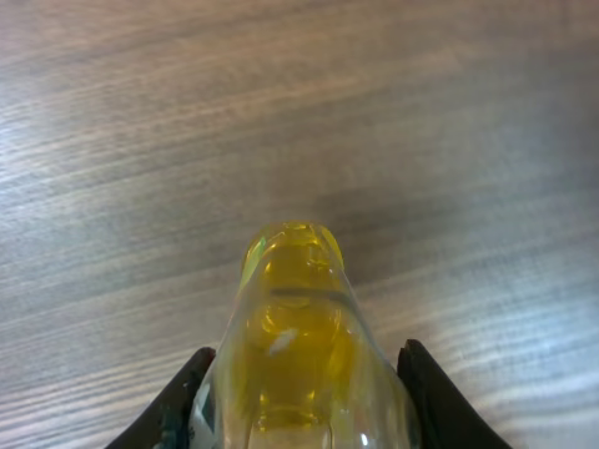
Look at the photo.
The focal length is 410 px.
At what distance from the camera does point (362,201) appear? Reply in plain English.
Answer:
Close to 253 mm.
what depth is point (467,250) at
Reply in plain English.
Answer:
Close to 263 mm.
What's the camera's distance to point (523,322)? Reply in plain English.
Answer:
Depth: 273 mm.
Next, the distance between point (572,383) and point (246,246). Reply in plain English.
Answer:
I'd say 253 mm.
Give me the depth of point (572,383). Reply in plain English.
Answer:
Its depth is about 284 mm.
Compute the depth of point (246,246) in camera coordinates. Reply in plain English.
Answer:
252 mm or so.
